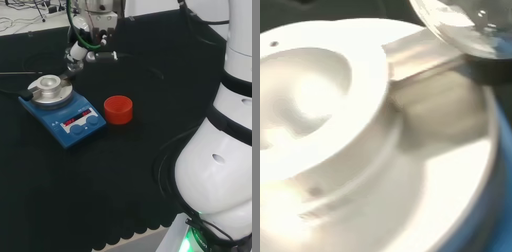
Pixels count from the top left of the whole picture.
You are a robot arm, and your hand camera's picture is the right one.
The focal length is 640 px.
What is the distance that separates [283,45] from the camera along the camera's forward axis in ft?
0.823

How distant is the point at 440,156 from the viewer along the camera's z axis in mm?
233

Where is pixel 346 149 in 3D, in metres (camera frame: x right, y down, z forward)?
(-0.013, 0.008, 0.215)

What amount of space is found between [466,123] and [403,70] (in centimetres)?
3.1

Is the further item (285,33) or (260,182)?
(285,33)

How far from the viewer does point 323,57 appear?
24.6cm

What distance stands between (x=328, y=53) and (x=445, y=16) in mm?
57

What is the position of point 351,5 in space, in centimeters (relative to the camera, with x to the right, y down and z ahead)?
(-2.4, -8.3, 44.9)

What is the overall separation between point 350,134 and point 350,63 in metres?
0.033

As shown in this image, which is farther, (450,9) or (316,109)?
(316,109)

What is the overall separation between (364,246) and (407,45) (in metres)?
0.077

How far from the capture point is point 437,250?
0.213 metres

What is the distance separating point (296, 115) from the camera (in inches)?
9.78

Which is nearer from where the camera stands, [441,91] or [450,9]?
[450,9]

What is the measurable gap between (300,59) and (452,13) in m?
0.072

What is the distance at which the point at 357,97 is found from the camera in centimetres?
22.4

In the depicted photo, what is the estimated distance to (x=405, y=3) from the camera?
0.437 m

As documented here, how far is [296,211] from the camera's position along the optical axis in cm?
22.4

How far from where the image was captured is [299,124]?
24.7 cm

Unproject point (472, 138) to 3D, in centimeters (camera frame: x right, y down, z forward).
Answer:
(3.2, 0.5, 23.5)

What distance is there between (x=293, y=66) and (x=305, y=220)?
0.061 meters
